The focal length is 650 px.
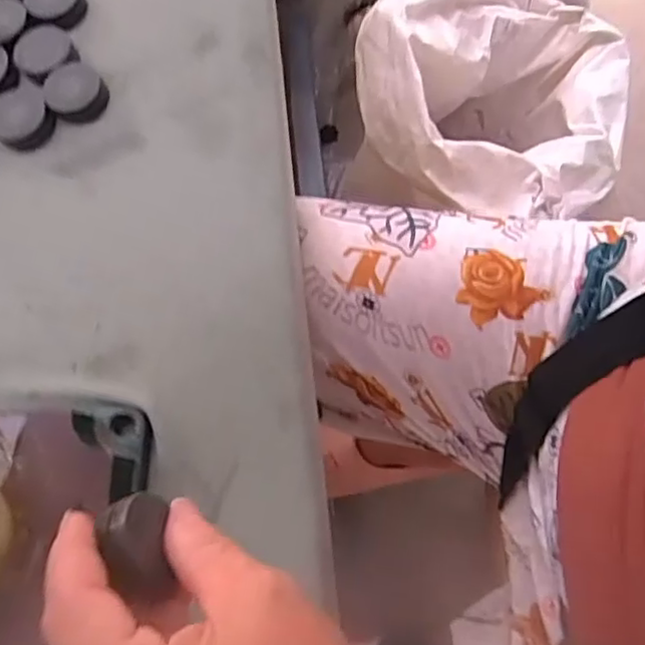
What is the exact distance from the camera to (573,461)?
1.003ft

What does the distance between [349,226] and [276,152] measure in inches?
2.40

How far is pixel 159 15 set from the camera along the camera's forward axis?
0.410 metres

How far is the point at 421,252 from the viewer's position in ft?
1.267

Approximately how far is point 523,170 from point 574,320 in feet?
1.278

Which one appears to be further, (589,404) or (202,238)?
(202,238)

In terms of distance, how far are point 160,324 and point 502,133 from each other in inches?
33.01

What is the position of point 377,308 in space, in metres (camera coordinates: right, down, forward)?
(0.035, -0.009, 0.387)

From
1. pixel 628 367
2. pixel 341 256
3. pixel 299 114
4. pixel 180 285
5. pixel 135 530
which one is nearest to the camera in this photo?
pixel 135 530

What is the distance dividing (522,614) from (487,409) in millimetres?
124

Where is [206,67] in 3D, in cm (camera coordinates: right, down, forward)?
(-6.8, -15.4, 39.9)

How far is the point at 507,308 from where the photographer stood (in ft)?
1.243

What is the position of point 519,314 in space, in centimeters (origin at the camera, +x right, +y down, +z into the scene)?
(11.8, -0.5, 37.8)

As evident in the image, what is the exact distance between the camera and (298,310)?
0.346m

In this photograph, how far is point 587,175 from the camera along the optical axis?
2.437 feet

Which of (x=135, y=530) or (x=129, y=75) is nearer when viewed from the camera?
(x=135, y=530)

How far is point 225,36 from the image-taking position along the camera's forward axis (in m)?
0.403

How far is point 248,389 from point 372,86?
1.349 feet

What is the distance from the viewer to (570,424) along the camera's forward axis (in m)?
0.314

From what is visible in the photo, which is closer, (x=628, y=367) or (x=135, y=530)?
(x=135, y=530)

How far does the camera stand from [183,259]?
0.354 meters

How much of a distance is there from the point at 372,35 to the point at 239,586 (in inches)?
22.13

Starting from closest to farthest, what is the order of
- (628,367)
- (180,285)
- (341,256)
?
(628,367)
(180,285)
(341,256)
